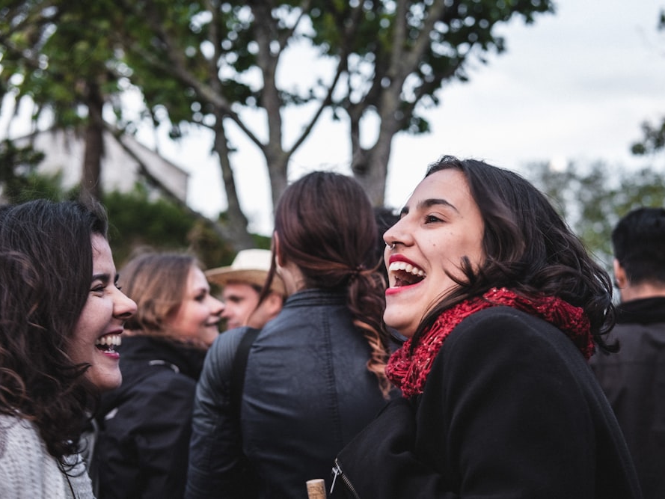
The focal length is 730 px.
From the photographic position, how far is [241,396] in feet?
8.24

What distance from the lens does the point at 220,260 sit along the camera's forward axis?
42.3 ft

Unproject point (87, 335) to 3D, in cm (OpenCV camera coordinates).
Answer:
(-70, 25, 209)

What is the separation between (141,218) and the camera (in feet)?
56.6

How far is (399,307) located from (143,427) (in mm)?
1633

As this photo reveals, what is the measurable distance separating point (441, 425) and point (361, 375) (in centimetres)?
88

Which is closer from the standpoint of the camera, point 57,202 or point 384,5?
point 57,202

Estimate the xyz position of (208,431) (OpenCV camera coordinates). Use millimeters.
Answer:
(-436, 639, 2569)

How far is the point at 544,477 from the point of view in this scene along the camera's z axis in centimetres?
139

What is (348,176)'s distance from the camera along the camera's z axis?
2824 mm

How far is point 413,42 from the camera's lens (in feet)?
26.9

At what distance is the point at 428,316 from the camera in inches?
67.6

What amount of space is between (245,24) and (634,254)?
5838 millimetres

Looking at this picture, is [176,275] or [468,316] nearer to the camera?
[468,316]

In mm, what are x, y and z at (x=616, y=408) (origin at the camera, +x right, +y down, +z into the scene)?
(1278, 716, 3252)

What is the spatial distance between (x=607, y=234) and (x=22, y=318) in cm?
3499

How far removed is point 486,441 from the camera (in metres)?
1.43

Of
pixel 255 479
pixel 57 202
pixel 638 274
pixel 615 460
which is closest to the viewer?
pixel 615 460

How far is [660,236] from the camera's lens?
136 inches

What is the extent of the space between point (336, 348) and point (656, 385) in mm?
1613

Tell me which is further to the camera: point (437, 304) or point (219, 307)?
point (219, 307)

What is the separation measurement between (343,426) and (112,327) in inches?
31.3

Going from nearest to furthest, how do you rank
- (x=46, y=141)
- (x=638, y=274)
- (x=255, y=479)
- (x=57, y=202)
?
1. (x=57, y=202)
2. (x=255, y=479)
3. (x=638, y=274)
4. (x=46, y=141)
